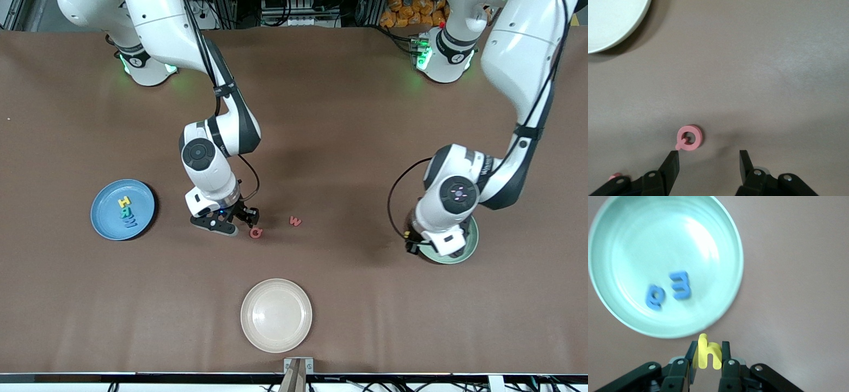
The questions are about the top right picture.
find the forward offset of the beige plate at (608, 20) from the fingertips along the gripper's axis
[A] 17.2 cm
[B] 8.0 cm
[B] 8.0 cm
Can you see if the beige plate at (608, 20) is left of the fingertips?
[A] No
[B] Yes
[B] Yes
